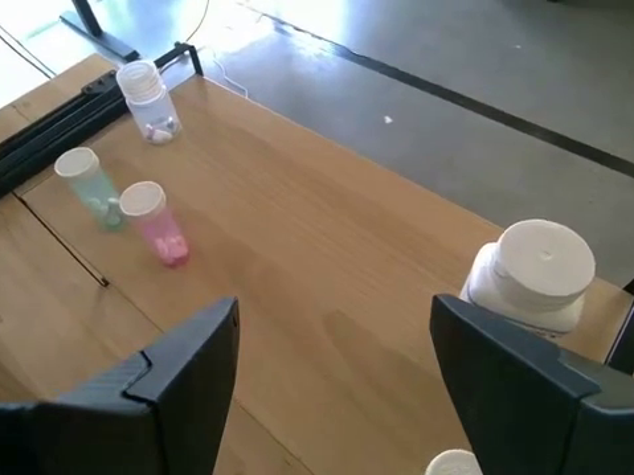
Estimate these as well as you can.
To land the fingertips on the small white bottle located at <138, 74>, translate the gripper 0.135 m left, 0.058 m up and 0.251 m forward.
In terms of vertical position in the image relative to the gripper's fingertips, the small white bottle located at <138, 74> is further up.
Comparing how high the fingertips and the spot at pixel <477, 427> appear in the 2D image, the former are higher.
